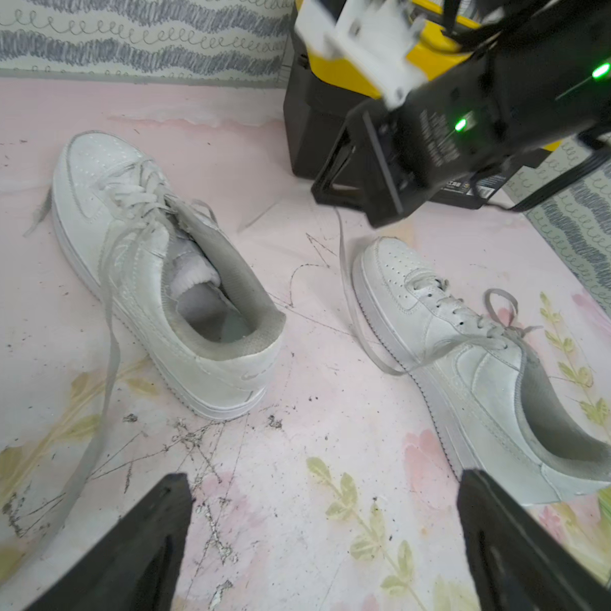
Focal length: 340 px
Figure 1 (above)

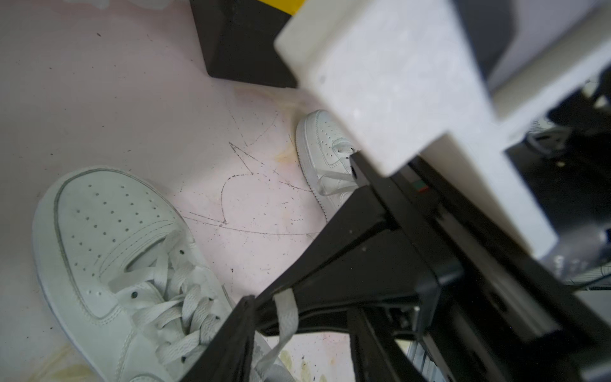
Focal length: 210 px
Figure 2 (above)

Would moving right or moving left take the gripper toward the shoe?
left
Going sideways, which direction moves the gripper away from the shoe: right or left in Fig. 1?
left
